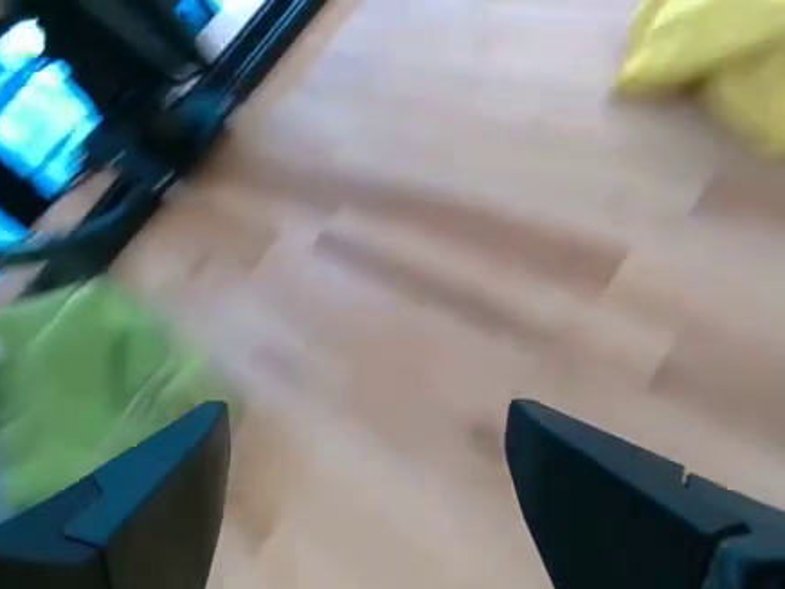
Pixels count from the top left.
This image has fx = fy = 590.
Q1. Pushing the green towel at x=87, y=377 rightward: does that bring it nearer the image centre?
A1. yes

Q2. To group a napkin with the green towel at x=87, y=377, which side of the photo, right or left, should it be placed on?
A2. left

